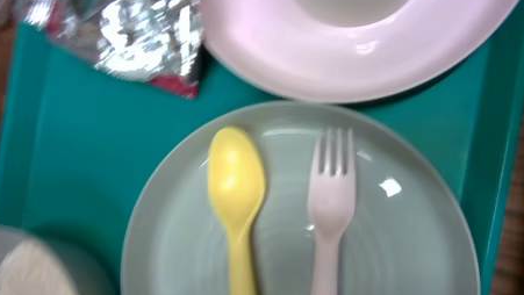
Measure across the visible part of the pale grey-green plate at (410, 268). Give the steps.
Actual size ~ 18.7 cm
Edges: (123, 252), (473, 252)
Apparent size = 473 - 123 = 350 px
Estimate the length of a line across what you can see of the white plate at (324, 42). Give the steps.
Actual size ~ 13.7 cm
Edges: (206, 43), (480, 43)
Apparent size = 480 - 206 = 274 px
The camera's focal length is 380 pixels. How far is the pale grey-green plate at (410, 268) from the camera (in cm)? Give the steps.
Distance from the camera = focal length * actual size / apparent size = 380 * 18.7 / 350 = 20.3 cm
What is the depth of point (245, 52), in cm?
20.8
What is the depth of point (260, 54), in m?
0.209
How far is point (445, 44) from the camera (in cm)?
19.0
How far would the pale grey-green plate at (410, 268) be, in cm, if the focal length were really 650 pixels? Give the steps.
Distance from the camera = focal length * actual size / apparent size = 650 * 18.7 / 350 = 34.7 cm
